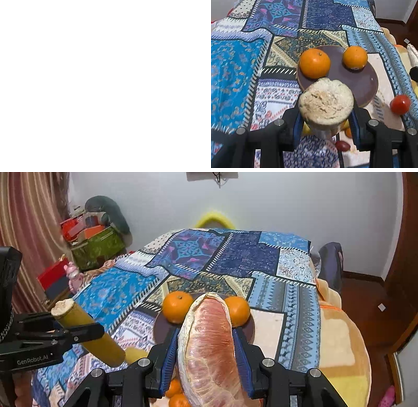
1. Find the distance between the plate at (x=361, y=82) and the surface at (x=237, y=61). Report lengths in centimeters. No need to be exact.
31 cm
2. What depth does the camera see the surface at (x=233, y=70) at (centimeters)? No need to be exact.
27 cm
3. Of the surface at (x=268, y=70) and the surface at (x=399, y=154), which one is farther from the camera?
the surface at (x=268, y=70)
4. What's the distance to the plate at (x=361, y=82) from the camera position (centimeters)? No need to be exact.
30 cm
